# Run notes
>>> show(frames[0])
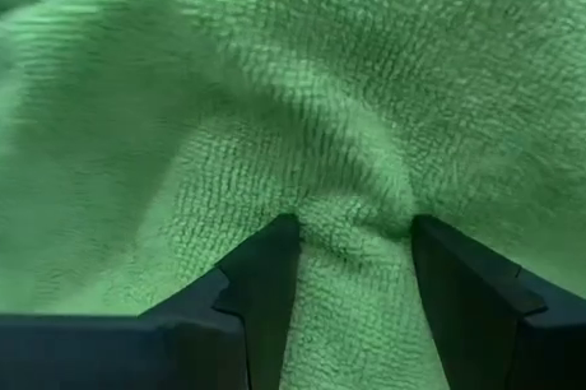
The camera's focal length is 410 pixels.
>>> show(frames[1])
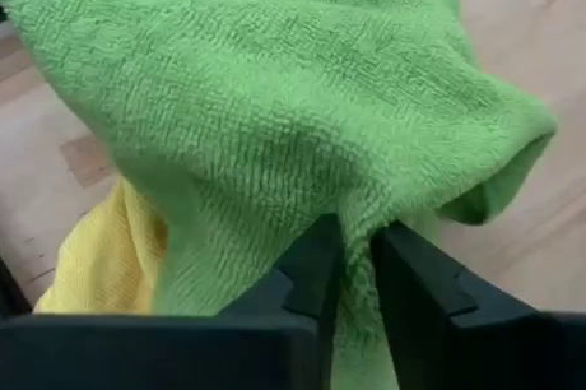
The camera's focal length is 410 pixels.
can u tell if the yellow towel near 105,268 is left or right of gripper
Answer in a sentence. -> The yellow towel near 105,268 lies to the gripper's left.
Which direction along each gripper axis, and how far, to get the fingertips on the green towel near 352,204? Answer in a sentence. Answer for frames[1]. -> The end effector reaches the green towel near 352,204 with its fingertips after moving 0.3 cm left, 1.0 cm up and 0.2 cm back.
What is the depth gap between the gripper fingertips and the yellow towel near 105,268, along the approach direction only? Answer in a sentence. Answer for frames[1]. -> Only counting the approach direction, the yellow towel near 105,268 is forward of the fingertip plane by 5.8 cm.
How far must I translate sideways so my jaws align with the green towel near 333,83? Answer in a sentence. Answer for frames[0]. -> The left/right displacement of the green towel near 333,83 relative to the tool tip is 0.8 cm left.
